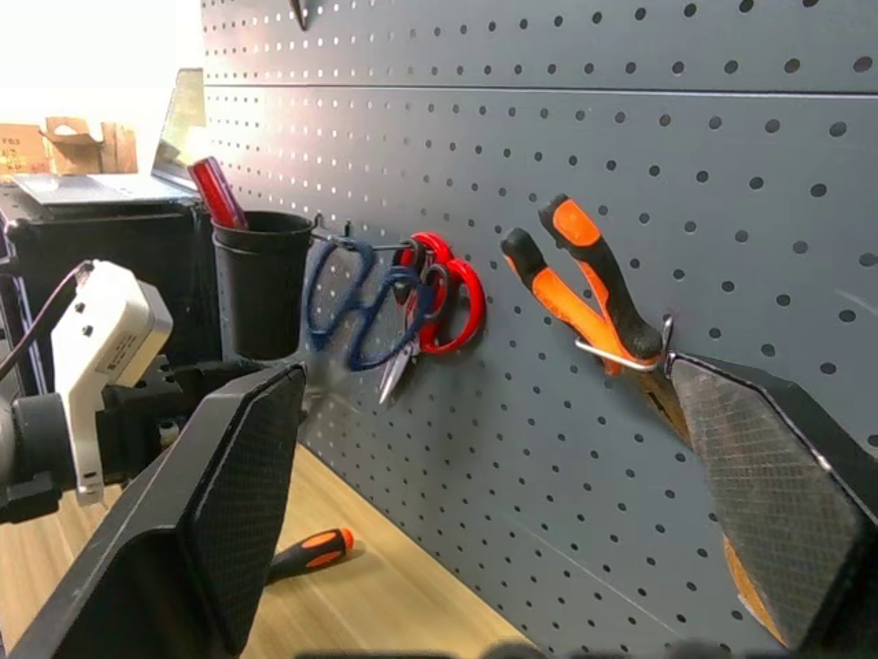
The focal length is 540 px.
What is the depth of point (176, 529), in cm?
6.1
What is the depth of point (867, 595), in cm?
6.2
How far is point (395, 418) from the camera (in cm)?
49.8
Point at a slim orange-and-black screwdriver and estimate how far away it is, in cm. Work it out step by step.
Position in the image: (309, 553)
Edge pixels: (303, 539), (314, 571)
Span in pixels = √((314 − 303)² + (571 − 539)²) = 34 px
True span ≈ 2.8 cm
Distance = focal length × true span ÷ span in pixels = 540 × 2.8 ÷ 34 = 44.5 cm
